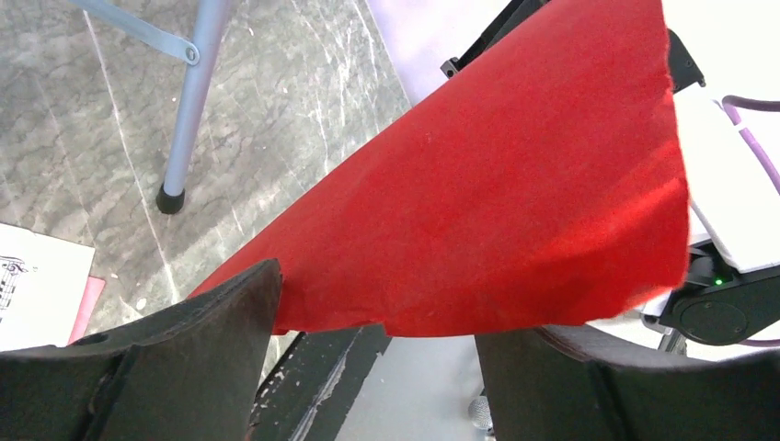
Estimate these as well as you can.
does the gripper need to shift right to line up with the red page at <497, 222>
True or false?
True.
